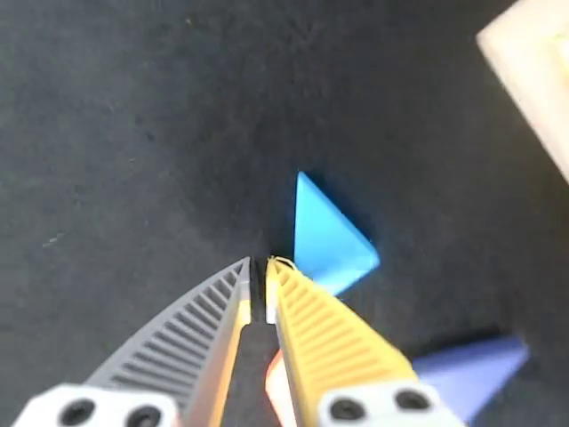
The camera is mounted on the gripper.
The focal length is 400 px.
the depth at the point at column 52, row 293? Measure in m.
approx. 0.135 metres

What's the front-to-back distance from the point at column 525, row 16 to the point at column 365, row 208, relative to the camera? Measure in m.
approx. 0.026 metres

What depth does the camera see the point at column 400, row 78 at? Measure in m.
approx. 0.101 metres

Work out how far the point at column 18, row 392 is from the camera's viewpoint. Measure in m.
approx. 0.156 metres

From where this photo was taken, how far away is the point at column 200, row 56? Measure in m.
approx. 0.102 metres

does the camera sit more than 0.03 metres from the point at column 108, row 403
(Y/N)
Y

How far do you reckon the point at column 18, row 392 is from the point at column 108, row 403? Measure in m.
approx. 0.116 metres

